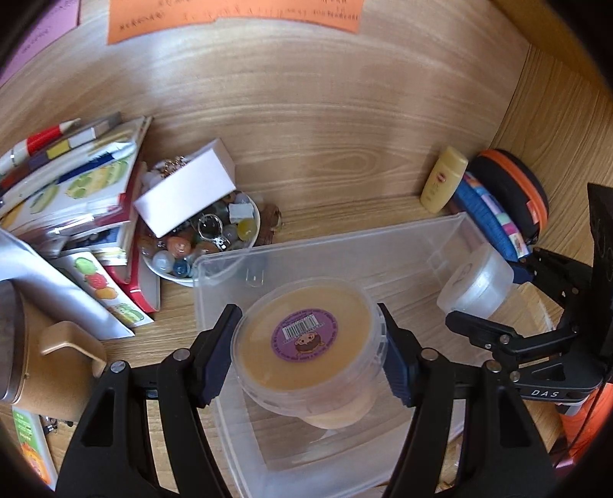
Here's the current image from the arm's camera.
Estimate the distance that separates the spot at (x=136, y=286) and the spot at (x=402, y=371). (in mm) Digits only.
177
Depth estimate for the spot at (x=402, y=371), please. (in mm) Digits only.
68
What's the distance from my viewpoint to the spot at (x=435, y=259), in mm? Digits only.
248
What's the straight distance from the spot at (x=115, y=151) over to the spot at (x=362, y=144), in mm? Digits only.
239
